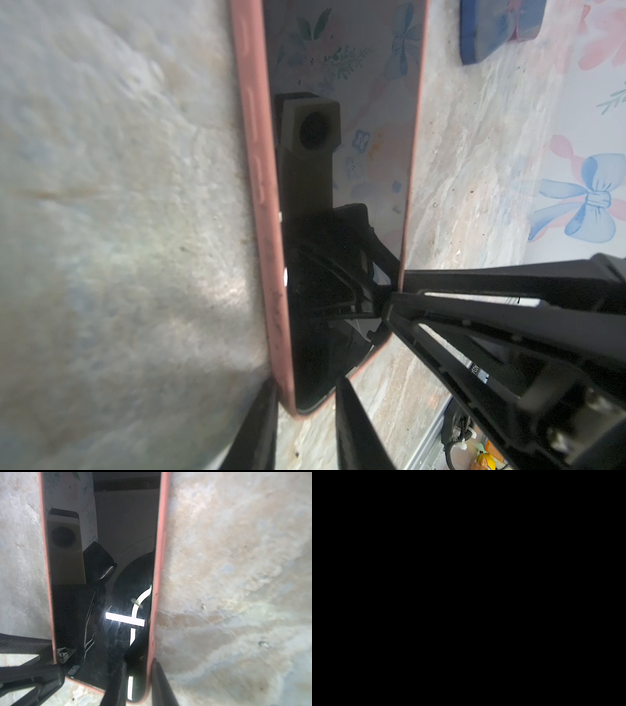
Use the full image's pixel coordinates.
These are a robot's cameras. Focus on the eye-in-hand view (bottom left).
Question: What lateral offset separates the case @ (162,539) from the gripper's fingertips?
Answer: 1.4 cm to the right

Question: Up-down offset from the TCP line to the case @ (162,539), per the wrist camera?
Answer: 6.9 cm up

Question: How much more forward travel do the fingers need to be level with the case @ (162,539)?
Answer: 2.3 cm

